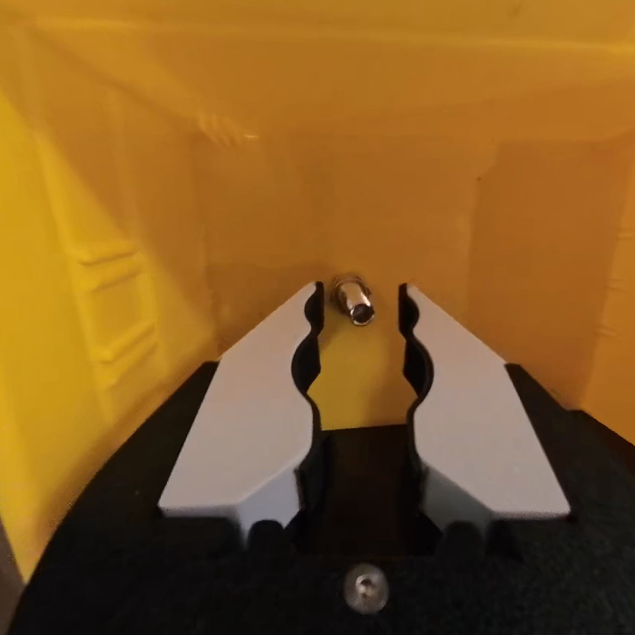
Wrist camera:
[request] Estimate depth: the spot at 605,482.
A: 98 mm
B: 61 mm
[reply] B
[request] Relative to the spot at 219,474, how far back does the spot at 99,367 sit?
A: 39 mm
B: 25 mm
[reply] B
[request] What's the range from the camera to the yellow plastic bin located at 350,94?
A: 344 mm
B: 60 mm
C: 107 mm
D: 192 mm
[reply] C
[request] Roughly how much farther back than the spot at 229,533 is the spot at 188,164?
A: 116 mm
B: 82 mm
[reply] B
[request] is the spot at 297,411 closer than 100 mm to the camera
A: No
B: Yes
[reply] B
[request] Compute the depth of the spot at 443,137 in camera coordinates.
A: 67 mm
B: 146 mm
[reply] B
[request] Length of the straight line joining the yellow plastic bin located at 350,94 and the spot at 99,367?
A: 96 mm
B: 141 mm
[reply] A
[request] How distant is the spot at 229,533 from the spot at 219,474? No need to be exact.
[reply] 10 mm.
